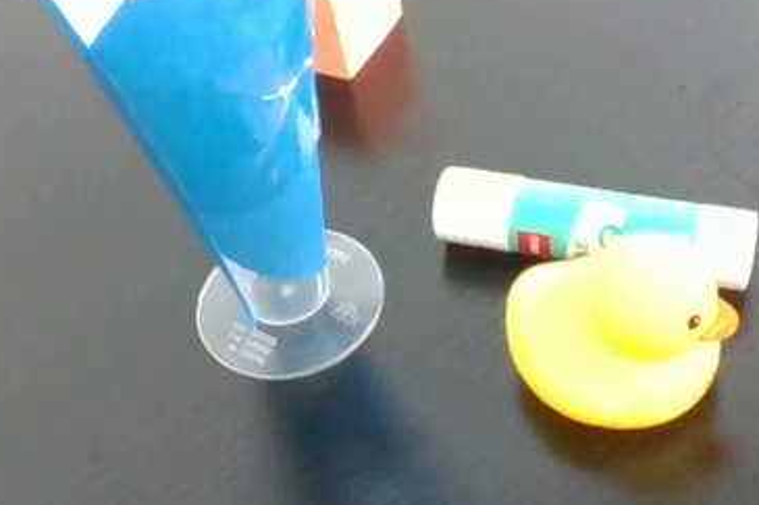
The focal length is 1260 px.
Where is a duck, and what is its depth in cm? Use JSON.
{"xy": [618, 329], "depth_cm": 28.8}
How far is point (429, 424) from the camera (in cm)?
31.4
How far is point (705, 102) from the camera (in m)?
0.378
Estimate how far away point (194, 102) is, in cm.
26.0
